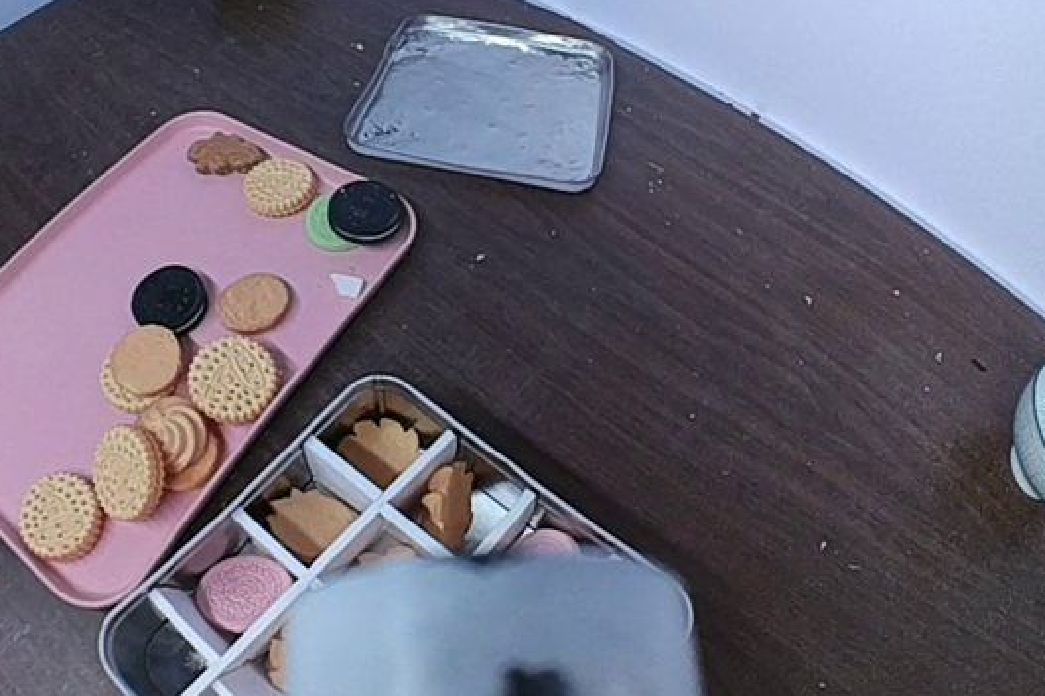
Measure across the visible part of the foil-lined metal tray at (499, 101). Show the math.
Physical size ~ 18.9 cm
Opposite edges: (374, 78), (608, 121)
Apparent size = sqrt((608 - 374)**2 + (121 - 78)**2) = 238 px
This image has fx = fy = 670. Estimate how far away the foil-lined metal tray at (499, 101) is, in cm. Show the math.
Distance = focal length * physical size / apparent size = 670 * 18.9 / 238 = 53.2 cm
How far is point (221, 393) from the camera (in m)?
0.321
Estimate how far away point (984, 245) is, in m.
0.475
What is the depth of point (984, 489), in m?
0.340
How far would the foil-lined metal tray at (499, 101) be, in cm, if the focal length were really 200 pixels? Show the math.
Distance = focal length * physical size / apparent size = 200 * 18.9 / 238 = 15.9 cm
